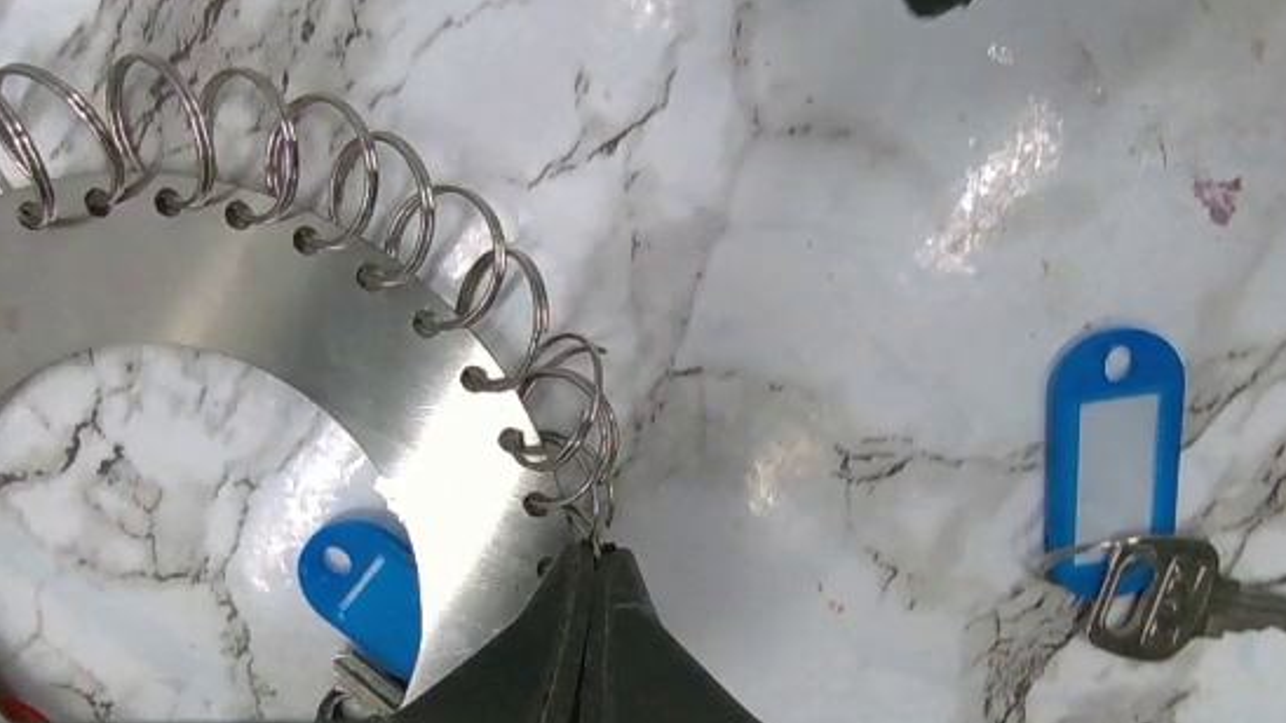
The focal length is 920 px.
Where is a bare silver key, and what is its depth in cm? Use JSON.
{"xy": [1186, 604], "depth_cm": 16.2}
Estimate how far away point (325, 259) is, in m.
0.147
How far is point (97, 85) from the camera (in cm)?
14.3
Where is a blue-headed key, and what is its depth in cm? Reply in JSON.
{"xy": [357, 569], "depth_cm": 16.3}
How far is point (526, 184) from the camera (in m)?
0.146
